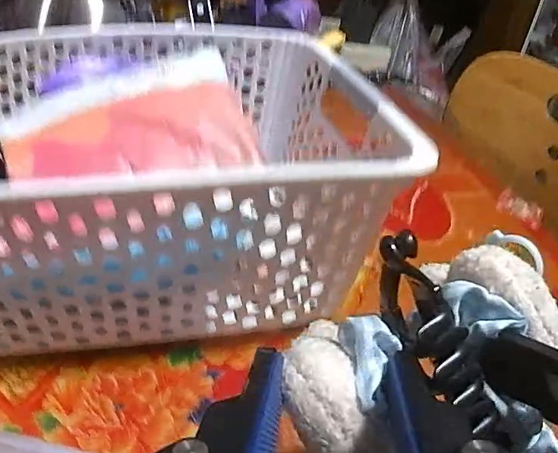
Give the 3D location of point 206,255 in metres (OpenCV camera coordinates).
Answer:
(-0.031, 0.012, 0.200)

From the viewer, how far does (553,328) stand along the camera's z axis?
0.11m

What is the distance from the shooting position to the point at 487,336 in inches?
4.50

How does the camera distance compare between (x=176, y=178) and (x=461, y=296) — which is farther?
(x=176, y=178)

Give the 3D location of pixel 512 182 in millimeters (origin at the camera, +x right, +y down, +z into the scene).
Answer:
(266, -53, 488)

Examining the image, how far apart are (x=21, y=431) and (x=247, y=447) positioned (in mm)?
176

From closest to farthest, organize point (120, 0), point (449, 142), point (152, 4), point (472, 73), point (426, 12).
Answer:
point (120, 0) < point (152, 4) < point (449, 142) < point (472, 73) < point (426, 12)

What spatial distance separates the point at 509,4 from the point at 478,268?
6.928 feet

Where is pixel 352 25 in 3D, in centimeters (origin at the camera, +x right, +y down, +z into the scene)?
(10.8, -31.3, 67.2)

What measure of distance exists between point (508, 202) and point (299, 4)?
0.40 metres

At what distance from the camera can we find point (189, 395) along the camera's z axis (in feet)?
0.76

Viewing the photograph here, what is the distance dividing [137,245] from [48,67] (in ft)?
0.68

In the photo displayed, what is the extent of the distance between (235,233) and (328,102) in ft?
0.50

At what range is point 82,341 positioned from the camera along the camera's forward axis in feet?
0.73

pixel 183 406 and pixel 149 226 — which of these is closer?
pixel 149 226

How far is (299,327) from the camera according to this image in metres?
0.28

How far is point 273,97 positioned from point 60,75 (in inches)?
6.76

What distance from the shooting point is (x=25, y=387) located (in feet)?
0.70

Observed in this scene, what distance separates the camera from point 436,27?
0.84 m

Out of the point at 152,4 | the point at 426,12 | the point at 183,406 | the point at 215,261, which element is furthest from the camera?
the point at 426,12

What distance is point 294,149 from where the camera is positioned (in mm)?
359

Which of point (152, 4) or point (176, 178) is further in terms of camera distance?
point (152, 4)

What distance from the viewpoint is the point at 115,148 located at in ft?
0.72
